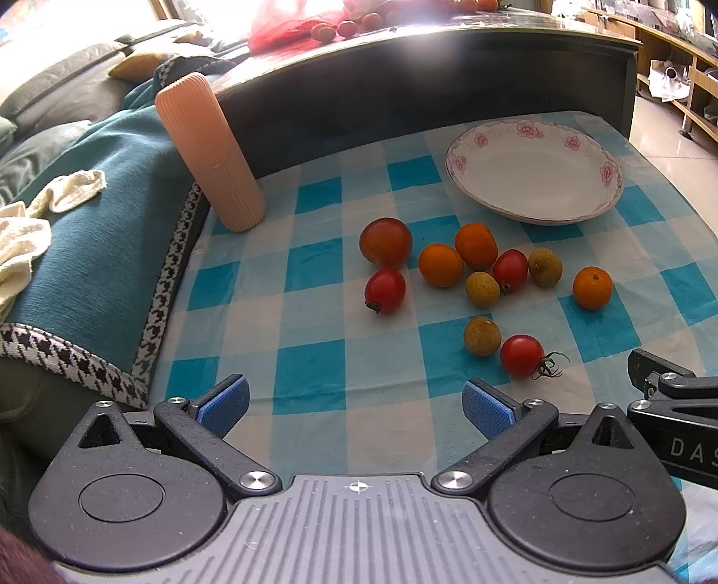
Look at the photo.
Depth-wise, of the teal blanket at column 90, row 243 and the ribbed peach cylinder at column 209, row 153, the nearer is the teal blanket.
Between the blue checked cloth at column 314, row 378 and the spot at column 515, row 354, the more distant from the lens is the blue checked cloth at column 314, row 378.
Between the spot at column 266, row 347 and the ribbed peach cylinder at column 209, row 153, the distance is 201 mm.
From the lens, the stemmed tomato at column 522, row 356 is about 190 mm away.
In this image, the depth of the spot at column 245, row 96 is roughly 337 mm.
From the viewpoint of this photo, the spot at column 333, row 34 is 374 mm away.
Measured from the camera, the spot at column 78, row 208 is 228 mm away.
